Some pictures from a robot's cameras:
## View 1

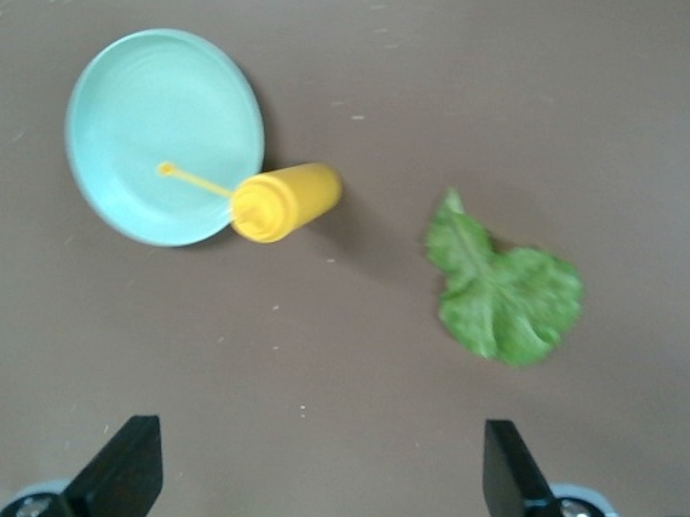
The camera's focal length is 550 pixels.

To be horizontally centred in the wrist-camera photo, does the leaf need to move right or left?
left

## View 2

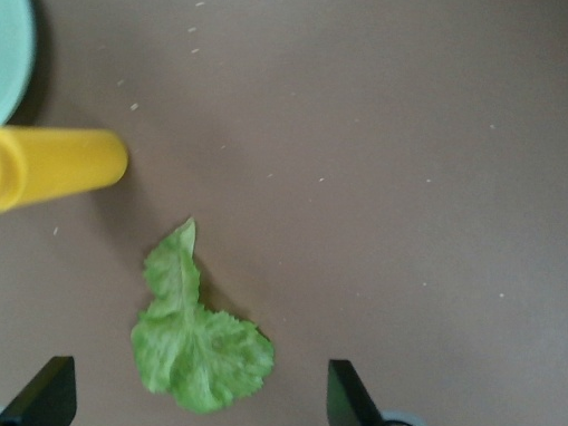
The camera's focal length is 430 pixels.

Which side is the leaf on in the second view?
left

